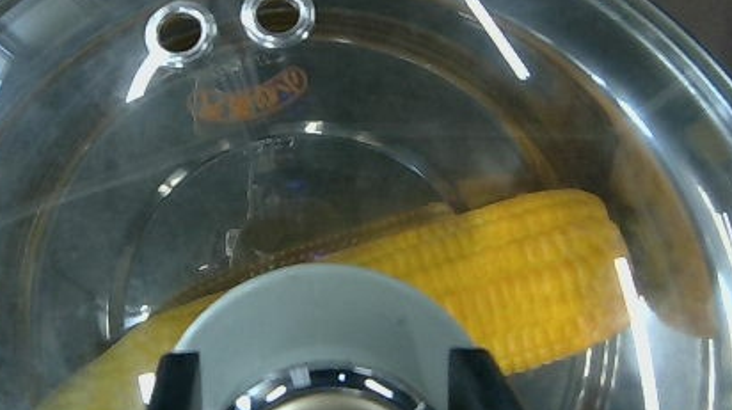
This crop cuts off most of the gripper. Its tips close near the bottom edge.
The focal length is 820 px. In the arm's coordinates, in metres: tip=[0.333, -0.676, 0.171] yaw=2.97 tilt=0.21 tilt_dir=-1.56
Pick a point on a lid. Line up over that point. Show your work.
Lid: at (247, 82)
Going straight down, the gripper lands at: (324, 395)
Offset right in the picture: about -0.020 m
Offset up in the picture: about 0.074 m
Picture right, in the arm's axes = (cos(yaw), sin(yaw)) = (cos(2.97), sin(2.97)) = (-0.985, 0.171)
Picture up, in the arm's axes = (-sin(yaw), cos(yaw)) = (-0.171, -0.985)
Move = offset right * picture right + offset up * picture up = -0.020 * (-0.985, 0.171) + 0.074 * (-0.171, -0.985) = (0.007, -0.076) m
New position = tip + move = (0.333, -0.676) + (0.007, -0.076) = (0.340, -0.752) m
Length of the move = sqrt(0.007^2 + (-0.076)^2) = 0.076 m
Lined up already (within 0.02 m)? 0.076 >= 0.02, so no
